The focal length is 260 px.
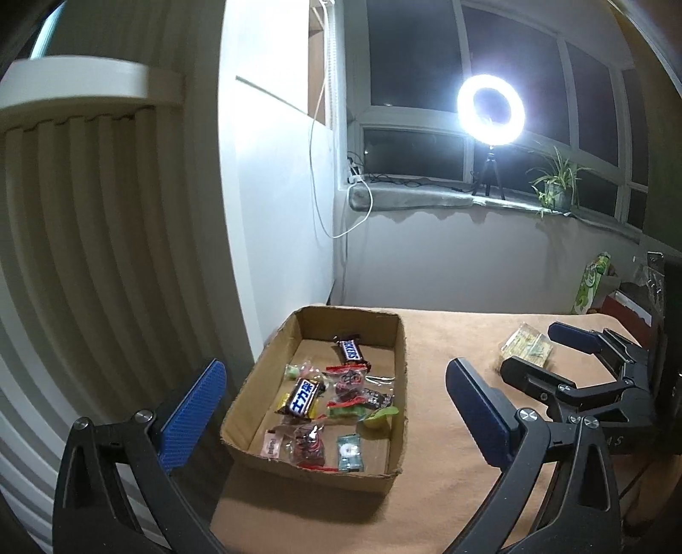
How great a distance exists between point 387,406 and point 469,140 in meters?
1.601

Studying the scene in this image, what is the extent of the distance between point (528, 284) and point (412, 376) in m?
0.823

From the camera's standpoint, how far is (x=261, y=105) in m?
0.261

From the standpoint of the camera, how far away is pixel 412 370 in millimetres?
356

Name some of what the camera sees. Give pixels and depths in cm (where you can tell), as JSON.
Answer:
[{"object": "shallow cardboard box", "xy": [318, 460], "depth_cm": 20.7}, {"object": "potted plant", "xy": [554, 188]}, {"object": "small teal-wrapped sweet", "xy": [348, 453], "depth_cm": 23.3}, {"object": "ring light", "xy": [491, 110]}]

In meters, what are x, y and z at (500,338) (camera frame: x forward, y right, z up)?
(0.403, 0.301, -0.100)

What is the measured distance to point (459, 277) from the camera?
871 mm

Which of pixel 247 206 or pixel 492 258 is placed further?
pixel 492 258

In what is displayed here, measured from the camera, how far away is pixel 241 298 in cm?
25.6

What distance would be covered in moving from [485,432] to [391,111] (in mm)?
1640

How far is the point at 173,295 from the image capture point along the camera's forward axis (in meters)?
0.274

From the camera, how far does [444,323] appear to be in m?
0.460

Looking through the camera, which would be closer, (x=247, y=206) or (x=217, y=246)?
(x=217, y=246)

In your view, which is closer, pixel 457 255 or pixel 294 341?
pixel 294 341

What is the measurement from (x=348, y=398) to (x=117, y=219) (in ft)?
1.105

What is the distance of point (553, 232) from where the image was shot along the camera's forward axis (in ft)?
2.406

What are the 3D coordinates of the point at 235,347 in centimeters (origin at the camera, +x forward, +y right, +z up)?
(28.5, -11.6, -7.5)

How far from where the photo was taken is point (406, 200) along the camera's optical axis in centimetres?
80.2
